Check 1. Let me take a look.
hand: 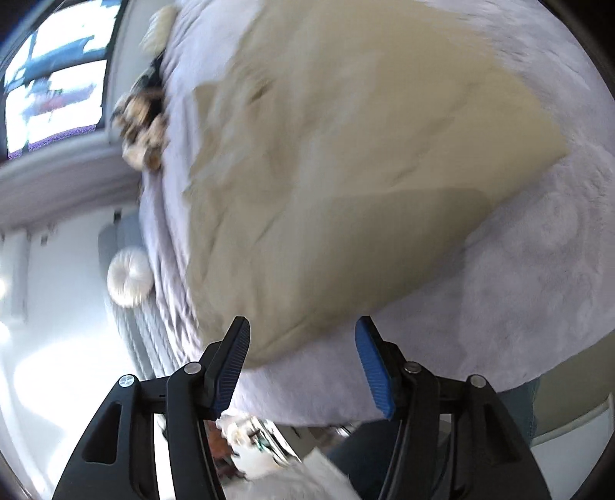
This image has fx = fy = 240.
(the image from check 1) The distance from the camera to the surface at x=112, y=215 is 1.675 metres.
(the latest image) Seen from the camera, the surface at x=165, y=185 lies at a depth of 0.787 metres.
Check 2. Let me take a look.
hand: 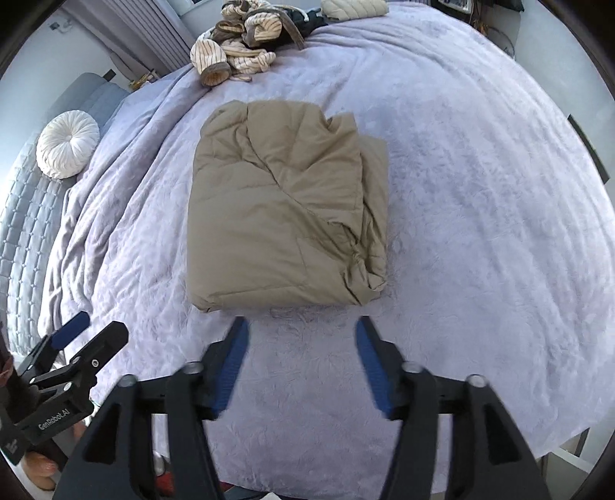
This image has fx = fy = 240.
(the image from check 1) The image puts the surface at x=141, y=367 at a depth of 1.124 metres.
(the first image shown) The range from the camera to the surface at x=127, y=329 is 1.179 metres.
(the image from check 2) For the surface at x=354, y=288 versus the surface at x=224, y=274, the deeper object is the surface at x=224, y=274.
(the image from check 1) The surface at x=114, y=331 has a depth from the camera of 1.179 metres.
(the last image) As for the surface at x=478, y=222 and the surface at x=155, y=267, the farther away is the surface at x=155, y=267.
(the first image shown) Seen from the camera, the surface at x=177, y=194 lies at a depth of 0.634 metres.
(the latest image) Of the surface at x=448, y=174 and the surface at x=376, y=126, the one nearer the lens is the surface at x=448, y=174.
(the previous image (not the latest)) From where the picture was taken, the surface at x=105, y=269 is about 1.286 metres away.
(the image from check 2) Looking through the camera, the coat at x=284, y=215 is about 0.314 metres away.
